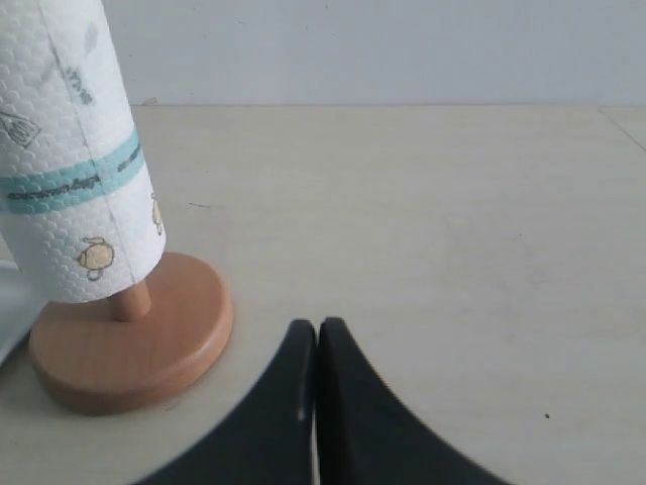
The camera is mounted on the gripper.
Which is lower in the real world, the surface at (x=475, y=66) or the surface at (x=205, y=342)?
the surface at (x=205, y=342)

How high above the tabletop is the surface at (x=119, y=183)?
roughly 14.3 cm

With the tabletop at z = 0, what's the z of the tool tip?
roughly 16.7 cm

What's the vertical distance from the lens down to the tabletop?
roughly 26.3 cm

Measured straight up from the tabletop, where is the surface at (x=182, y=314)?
roughly 1.9 cm

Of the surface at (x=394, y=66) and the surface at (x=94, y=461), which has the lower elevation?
the surface at (x=94, y=461)

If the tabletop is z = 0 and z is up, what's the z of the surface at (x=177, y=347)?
roughly 1.8 cm

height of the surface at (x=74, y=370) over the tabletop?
roughly 1.6 cm

